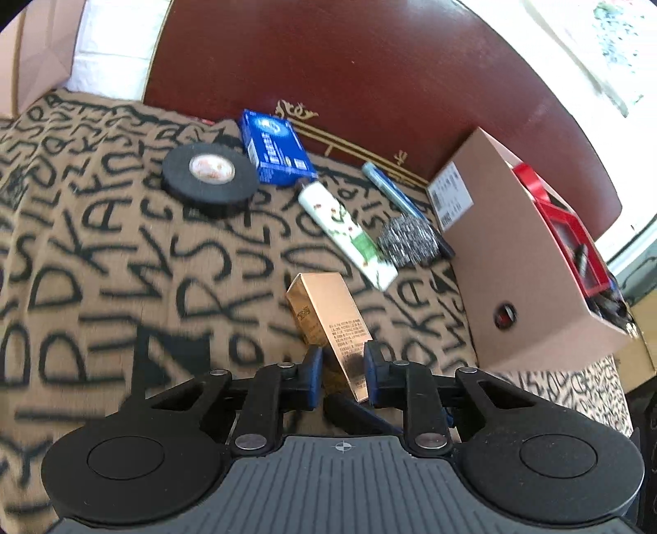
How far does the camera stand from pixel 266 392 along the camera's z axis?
0.08 meters

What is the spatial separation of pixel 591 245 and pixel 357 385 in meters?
0.35

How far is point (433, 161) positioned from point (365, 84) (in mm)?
141

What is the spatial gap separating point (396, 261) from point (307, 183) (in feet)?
0.33

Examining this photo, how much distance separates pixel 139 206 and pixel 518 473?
0.746ft

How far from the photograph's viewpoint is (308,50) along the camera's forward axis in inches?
9.89

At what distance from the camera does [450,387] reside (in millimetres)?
92

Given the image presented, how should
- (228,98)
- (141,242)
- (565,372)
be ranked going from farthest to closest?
(565,372)
(228,98)
(141,242)

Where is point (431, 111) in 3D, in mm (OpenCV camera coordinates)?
(109, -200, 317)

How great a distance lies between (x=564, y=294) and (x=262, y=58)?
357 mm

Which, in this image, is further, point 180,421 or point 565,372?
point 565,372

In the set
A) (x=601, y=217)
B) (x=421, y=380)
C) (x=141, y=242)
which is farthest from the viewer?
(x=601, y=217)

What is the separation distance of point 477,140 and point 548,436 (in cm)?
35.6

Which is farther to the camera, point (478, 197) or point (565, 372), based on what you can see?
point (565, 372)

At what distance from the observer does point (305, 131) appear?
0.33m

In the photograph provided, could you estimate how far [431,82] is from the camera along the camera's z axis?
0.940 ft

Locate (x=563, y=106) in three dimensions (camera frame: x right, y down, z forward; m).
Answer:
(0.315, -0.245, 0.296)

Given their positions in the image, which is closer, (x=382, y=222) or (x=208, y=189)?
(x=208, y=189)

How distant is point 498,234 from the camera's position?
0.27 metres

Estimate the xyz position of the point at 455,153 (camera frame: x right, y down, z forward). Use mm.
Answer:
(148, -162, 353)

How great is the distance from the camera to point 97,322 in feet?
0.41

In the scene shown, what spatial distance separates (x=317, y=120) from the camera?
12.58 inches

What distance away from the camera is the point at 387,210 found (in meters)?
0.32
